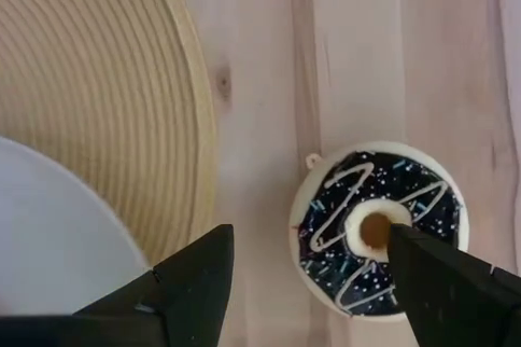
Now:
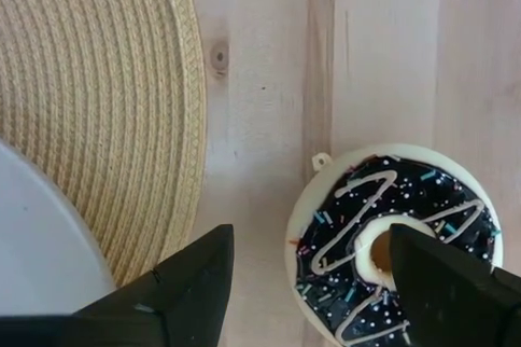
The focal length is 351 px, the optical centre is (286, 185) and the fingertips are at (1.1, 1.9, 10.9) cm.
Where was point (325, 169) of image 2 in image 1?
[316, 167]
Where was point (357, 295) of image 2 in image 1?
[350, 266]
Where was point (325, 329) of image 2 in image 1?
[326, 297]
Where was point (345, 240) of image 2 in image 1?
[336, 222]
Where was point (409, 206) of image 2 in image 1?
[386, 190]
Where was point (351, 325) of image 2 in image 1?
[347, 292]
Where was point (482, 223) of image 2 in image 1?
[447, 200]
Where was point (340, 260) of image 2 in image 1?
[333, 238]
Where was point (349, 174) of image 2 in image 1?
[335, 168]
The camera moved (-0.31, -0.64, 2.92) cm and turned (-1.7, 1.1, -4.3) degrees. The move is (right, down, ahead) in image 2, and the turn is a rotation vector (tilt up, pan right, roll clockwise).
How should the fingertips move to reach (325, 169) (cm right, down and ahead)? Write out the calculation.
In image 1: (316, 167)
Lens distortion: small
Without the rotation = (316, 167) rotated by (1.7, -1.1, 4.3) degrees = (311, 159)
Parallax in x = 311 − 325 = -14 px
Pixels from centre = 311 − 286 = 25 px
Depth = (focal length × move right − pixels from centre × move ahead) / parallax = (351 × (-0.31) − 25 × 2.92) / (-14) = (-108.81 − 73) / (-14) = -181.81 / (-14) = 13.0 cm
Right of the camera = (x − centre x) × depth / focal length = (325 − 286) × 13.0 / 351 = 1.4 cm
Down from the camera = (y − centre y) × depth / focal length = (169 − 185) × 13.0 / 351 = -0.6 cm
Offset = (right, down, depth) − fingertips = (1.4, -0.6, 13.0) − (1.1, 1.9, 10.9) = (0.3, -2.5, 2.1) cm
Between the fingers? no
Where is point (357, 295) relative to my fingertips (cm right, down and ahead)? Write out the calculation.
In image 1: (350, 266)
Lens distortion: small
Without the rotation = (350, 266) rotated by (1.7, -1.1, 4.3) degrees = (337, 259)
Parallax in y = 259 − 295 = -36 px
Pixels from centre = 259 − 185 = 74 px
Depth = (focal length × move down − pixels from centre × move ahead) / parallax = (351 × (-0.64) − 74 × 2.92) / (-36) = (-224.64 − 216.08) / (-36) = -440.72 / (-36) = 12.2 cm
Right of the camera = (x − centre x) × depth / focal length = (357 − 286) × 12.2 / 351 = 2.5 cm
Down from the camera = (y − centre y) × depth / focal length = (295 − 185) × 12.2 / 351 = 3.8 cm
Offset = (right, down, depth) − fingertips = (2.5, 3.8, 12.2) − (1.1, 1.9, 10.9) = (1.4, 1.9, 1.3) cm
Between the fingers? no
